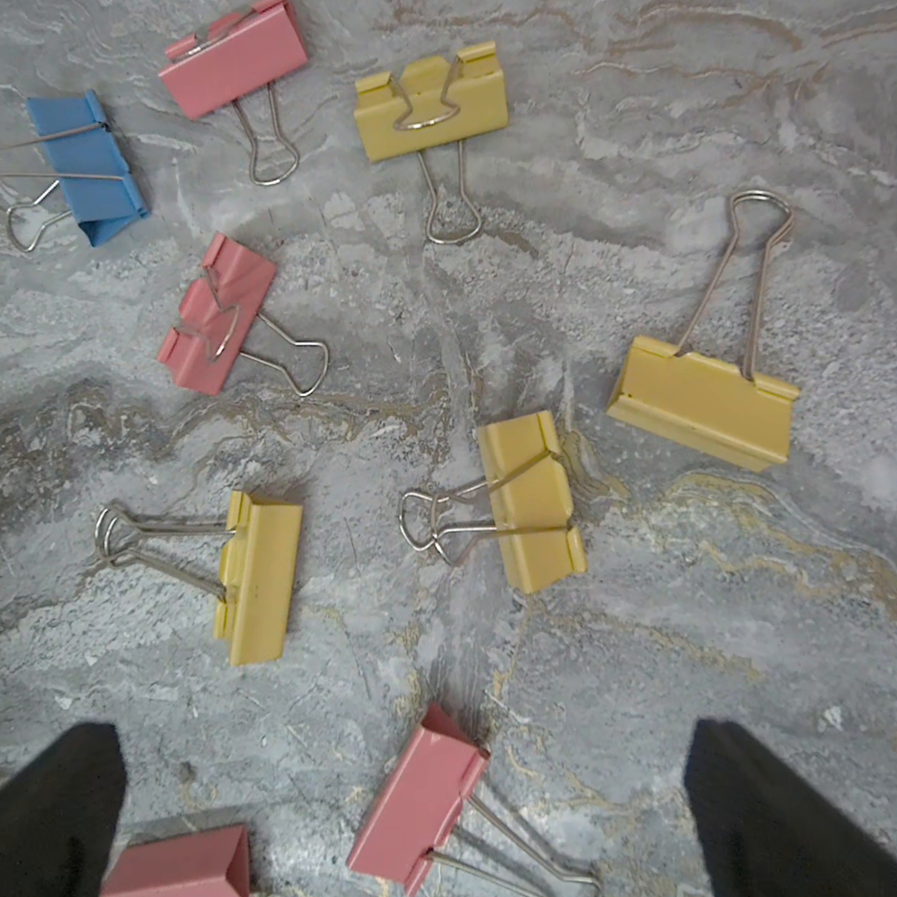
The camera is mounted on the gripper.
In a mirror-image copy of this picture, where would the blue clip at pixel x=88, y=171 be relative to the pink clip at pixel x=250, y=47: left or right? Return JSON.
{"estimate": "right"}
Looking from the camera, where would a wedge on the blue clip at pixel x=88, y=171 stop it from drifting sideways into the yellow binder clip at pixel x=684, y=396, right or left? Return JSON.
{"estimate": "right"}
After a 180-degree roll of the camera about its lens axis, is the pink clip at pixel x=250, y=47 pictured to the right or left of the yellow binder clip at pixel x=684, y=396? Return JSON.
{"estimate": "right"}
